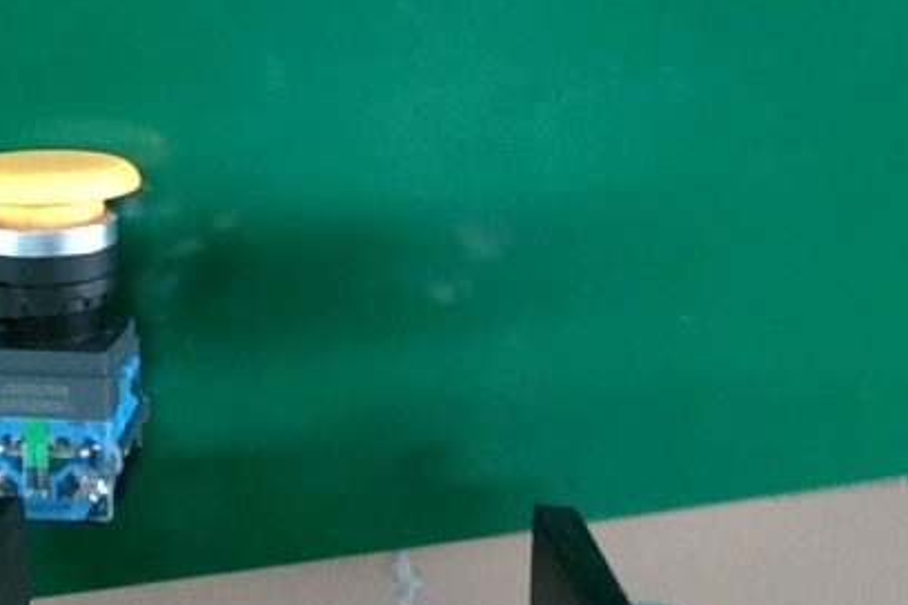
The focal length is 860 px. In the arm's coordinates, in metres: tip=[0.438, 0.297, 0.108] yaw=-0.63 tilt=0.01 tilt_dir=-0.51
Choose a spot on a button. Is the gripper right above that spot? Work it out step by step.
Button: at (43, 345)
Going straight down, the gripper lands at: (295, 441)
Error right in the image ≈ -0.049 m
Error up in the image ≈ 0.033 m
Image right, in the arm's axes = (cos(yaw), sin(yaw)) = (cos(-0.63), sin(-0.63)) = (0.808, -0.589)
Image up, in the arm's axes = (-sin(yaw), cos(yaw)) = (0.589, 0.808)
Move = error right × image right + error up × image up = -0.049 × (0.808, -0.589) + 0.033 × (0.589, 0.808) = (-0.020, 0.056) m
Goal = tip + move = (0.438, 0.297) + (-0.020, 0.056) = (0.418, 0.353) m
Distance to move = √((-0.020)² + 0.056²) = 0.059 m
Lined up (within 0.02 m)? 0.059 ≥ 0.02, so no
